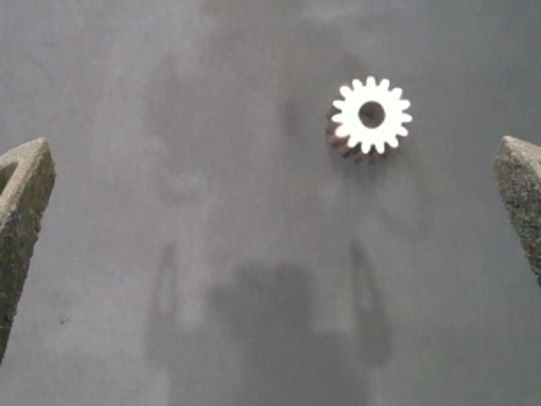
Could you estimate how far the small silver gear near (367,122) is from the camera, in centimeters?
31.4 cm
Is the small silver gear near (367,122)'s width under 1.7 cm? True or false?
false
